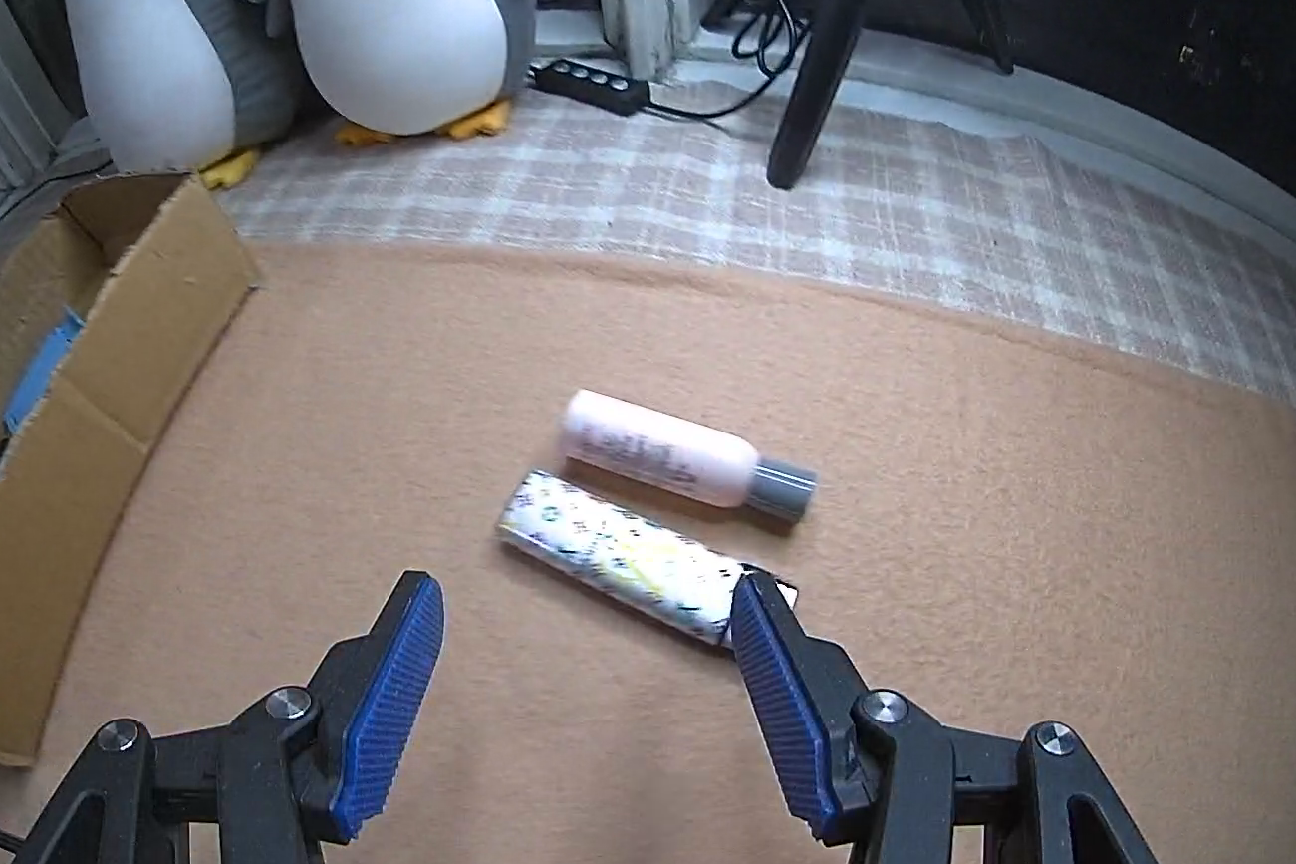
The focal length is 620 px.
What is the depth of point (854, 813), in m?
0.060
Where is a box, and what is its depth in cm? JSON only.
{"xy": [85, 432], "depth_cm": 17.0}
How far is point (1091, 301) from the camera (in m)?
0.193
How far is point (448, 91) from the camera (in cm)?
26.4
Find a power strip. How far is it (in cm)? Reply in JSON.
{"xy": [593, 83], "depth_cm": 29.1}
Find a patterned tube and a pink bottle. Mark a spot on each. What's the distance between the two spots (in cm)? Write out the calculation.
Patterned tube: pixel (628, 556), depth ≈ 15.7 cm
Pink bottle: pixel (672, 456), depth ≈ 16.2 cm
Difference across the image ≈ 2.8 cm
Depth difference = 16.2 - 15.7 = 0.5 cm
Distance = √(difference across the image² + depth difference²) = √(2.8² + 0.5²) = 2.8 cm
